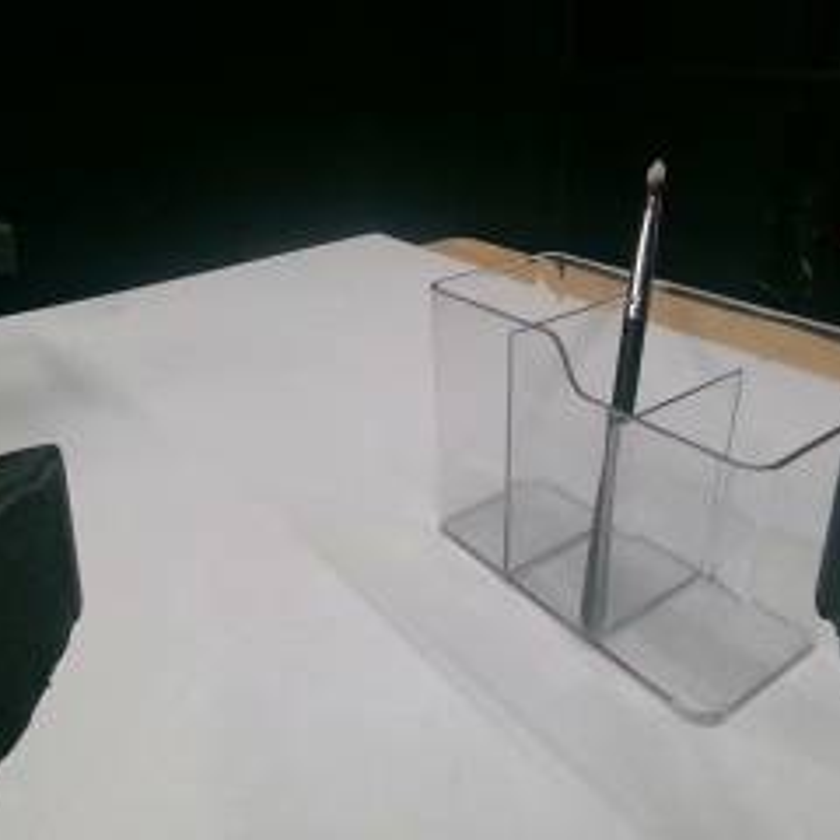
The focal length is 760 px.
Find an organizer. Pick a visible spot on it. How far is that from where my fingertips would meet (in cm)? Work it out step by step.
Where the fingertips would meet: pixel (437, 464), depth ~ 11.2 cm
Organizer: pixel (659, 547), depth ~ 20.6 cm
Ahead = object depth - fingertip depth = 20.6 - 11.2 = 9.4 cm
Right of the fingertips ~ 6.8 cm
Down from the fingertips ~ 2.8 cm
Straight-line distance = sqrt(ahead**2 + right**2 + down**2) = sqrt(9.4**2 + 6.8**2 + 2.8**2) = 11.9 cm
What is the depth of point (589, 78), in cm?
136.7
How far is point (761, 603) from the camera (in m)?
0.199
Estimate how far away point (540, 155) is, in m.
1.468
